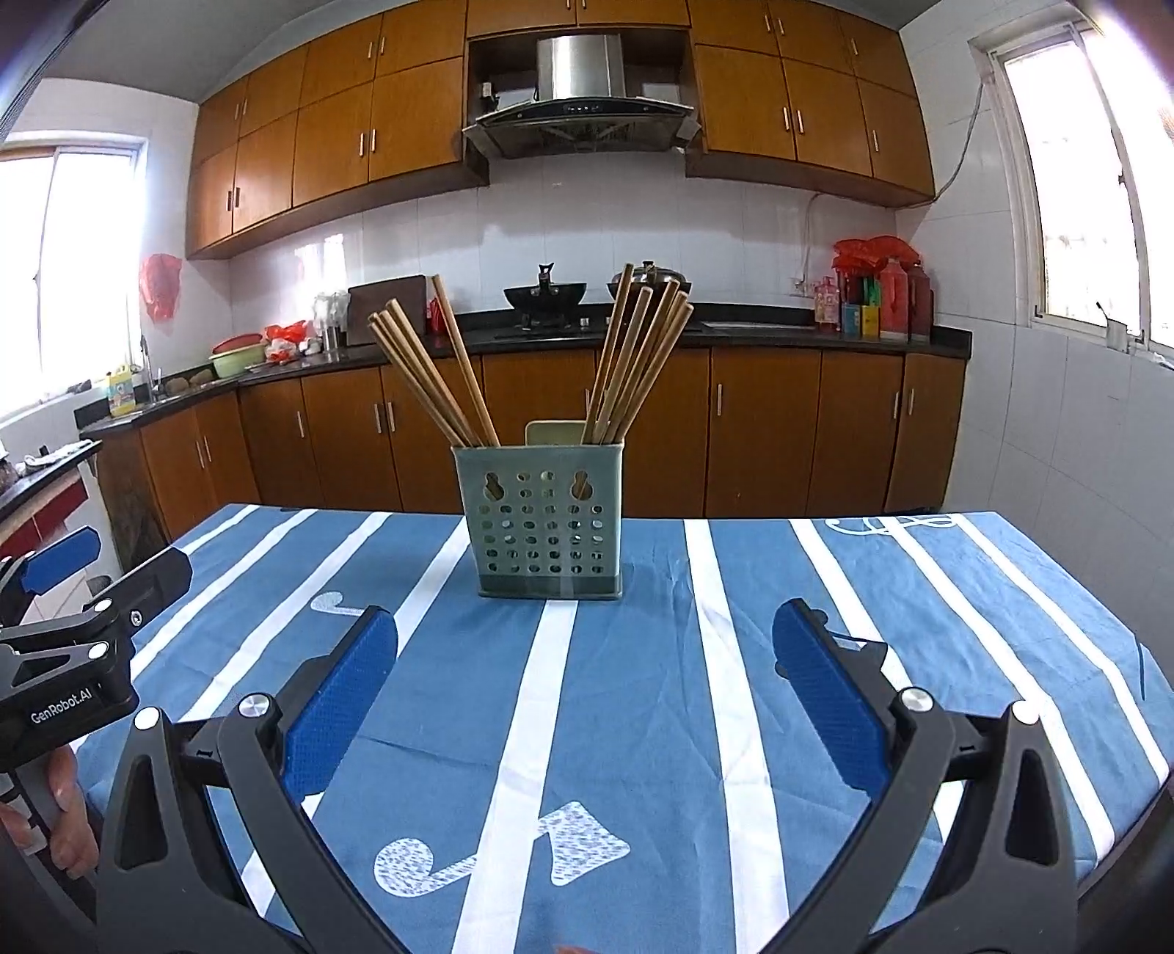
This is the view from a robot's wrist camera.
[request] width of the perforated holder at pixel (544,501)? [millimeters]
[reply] roughly 126 mm
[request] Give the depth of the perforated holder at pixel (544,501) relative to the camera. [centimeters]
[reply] roughly 35.2 cm
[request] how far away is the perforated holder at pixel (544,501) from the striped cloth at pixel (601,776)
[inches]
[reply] roughly 8.1 in
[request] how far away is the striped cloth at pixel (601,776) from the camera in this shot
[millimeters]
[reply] roughly 220 mm
